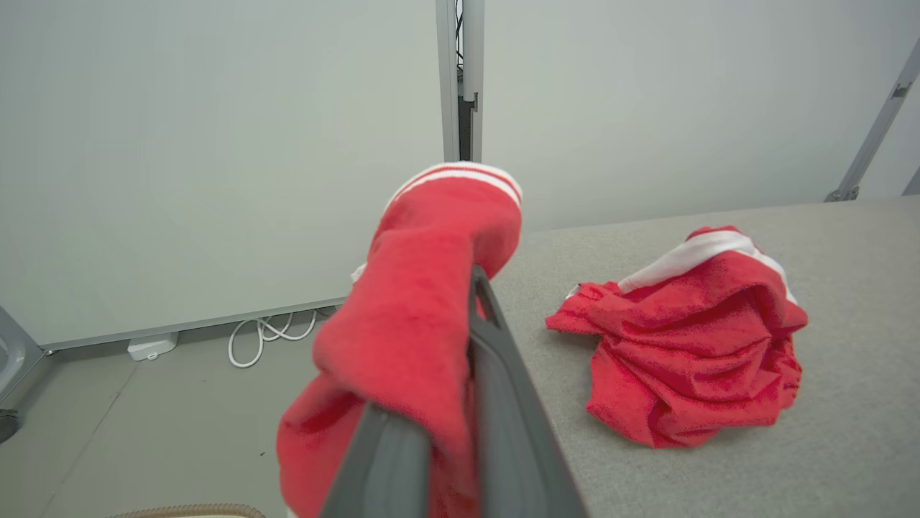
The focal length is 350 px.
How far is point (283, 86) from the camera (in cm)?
56.1
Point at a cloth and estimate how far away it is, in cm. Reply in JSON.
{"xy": [694, 322], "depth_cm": 23.7}
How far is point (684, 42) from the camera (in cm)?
64.2
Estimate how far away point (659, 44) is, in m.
0.64
